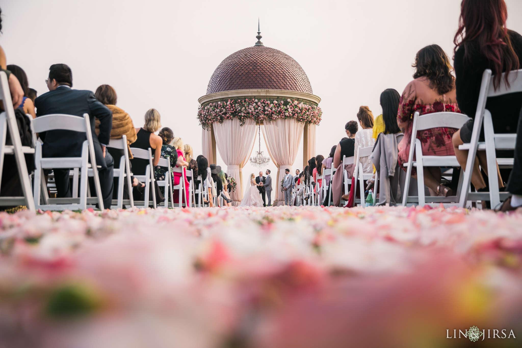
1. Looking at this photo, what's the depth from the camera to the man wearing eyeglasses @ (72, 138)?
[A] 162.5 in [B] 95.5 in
[A] 162.5 in
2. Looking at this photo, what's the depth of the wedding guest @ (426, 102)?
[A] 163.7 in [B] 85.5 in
[A] 163.7 in
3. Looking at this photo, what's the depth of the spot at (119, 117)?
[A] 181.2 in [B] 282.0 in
[A] 181.2 in
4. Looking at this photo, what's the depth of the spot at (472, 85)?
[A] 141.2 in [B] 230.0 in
[A] 141.2 in
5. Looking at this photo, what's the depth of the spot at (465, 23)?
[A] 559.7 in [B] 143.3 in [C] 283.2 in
[B] 143.3 in
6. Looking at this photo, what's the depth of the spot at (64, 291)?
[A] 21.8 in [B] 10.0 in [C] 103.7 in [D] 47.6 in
[C] 103.7 in
